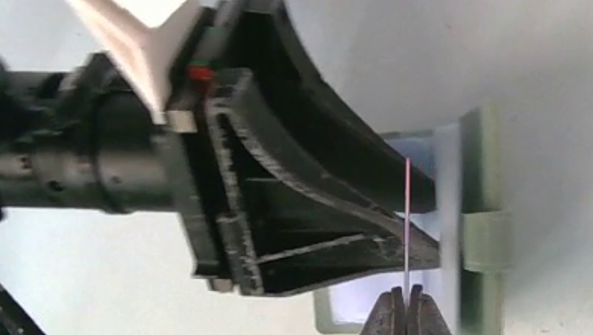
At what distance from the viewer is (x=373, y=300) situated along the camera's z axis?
33.8cm

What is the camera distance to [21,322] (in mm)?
547

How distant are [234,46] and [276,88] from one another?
30 mm

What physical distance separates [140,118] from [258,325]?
17.4 centimetres

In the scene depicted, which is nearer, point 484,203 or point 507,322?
point 484,203

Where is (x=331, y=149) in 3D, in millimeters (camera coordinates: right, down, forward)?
(16, -8, 295)

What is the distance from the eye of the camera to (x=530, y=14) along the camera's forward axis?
289 millimetres

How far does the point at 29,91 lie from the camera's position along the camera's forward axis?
0.27 metres

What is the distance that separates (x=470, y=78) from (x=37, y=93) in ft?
0.60

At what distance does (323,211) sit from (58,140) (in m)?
0.10

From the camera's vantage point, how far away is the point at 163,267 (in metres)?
0.44

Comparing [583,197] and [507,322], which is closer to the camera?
[583,197]

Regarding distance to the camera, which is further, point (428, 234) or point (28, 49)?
point (28, 49)

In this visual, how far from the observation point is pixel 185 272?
429 mm

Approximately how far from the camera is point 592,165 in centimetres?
26.8

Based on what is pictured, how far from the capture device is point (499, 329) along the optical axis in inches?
9.25

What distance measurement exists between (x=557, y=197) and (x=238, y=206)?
14.0cm

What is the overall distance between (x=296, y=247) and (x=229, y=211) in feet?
0.10

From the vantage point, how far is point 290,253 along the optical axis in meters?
0.27

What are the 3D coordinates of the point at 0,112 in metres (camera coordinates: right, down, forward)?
(-0.100, -0.018, 0.248)

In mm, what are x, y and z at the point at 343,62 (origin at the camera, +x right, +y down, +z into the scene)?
(26, -55, 354)

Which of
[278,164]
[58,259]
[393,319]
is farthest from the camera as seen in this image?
[58,259]

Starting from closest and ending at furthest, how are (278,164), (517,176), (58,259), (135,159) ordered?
(278,164) → (135,159) → (517,176) → (58,259)
